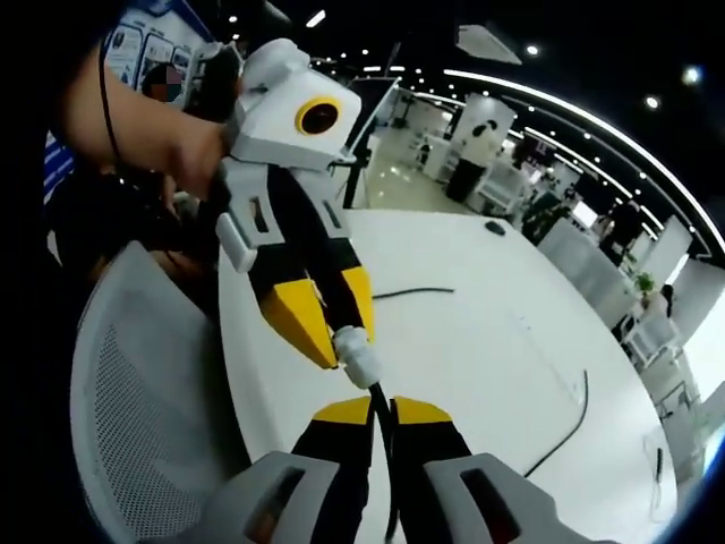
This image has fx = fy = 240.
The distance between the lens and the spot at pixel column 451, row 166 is 140.4 in.
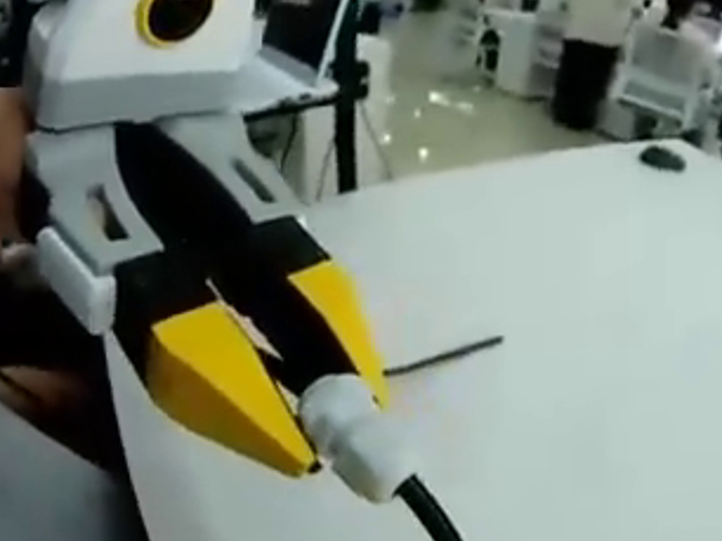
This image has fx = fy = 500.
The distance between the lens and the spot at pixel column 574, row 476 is 11.9 in.
